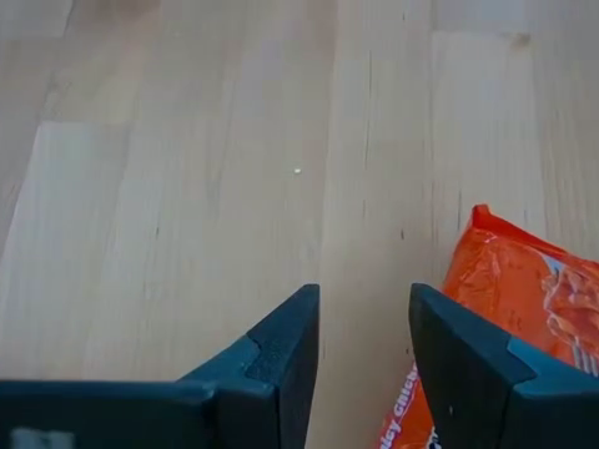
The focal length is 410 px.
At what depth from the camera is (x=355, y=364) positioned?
154mm

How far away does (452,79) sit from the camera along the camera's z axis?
0.184 metres

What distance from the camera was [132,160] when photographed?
0.189 m

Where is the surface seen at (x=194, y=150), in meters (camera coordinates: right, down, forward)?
(-0.047, -0.034, 0.187)

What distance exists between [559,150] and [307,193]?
4.42 inches

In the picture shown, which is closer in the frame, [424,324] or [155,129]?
[424,324]

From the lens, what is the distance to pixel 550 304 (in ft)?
0.417

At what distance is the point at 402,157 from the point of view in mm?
176

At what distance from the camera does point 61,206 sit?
18.6 cm

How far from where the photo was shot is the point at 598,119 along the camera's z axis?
0.172 meters

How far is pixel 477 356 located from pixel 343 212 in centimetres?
11.0

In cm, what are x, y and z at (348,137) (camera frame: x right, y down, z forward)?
(2.2, -3.9, 18.1)

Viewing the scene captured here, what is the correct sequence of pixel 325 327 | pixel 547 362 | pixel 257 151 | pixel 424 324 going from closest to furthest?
pixel 547 362 → pixel 424 324 → pixel 325 327 → pixel 257 151

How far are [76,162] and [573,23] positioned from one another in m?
0.245

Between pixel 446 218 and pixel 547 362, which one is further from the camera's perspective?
pixel 446 218

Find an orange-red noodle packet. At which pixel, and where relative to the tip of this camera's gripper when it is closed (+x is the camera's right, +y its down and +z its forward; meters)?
(572, 317), offset (0.071, 0.010, 0.016)

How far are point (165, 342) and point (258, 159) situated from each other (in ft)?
0.282

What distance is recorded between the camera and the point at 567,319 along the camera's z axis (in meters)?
0.124
